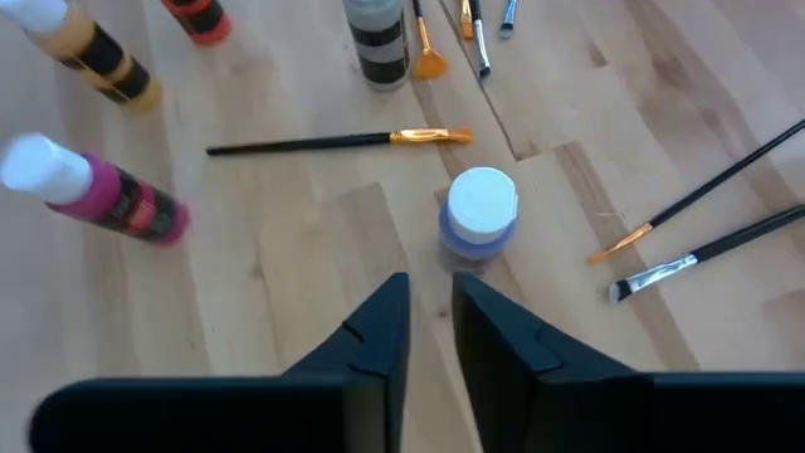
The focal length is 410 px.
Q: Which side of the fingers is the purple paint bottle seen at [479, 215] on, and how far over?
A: right 1.9 cm
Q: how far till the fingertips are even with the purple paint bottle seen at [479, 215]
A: around 4.9 cm
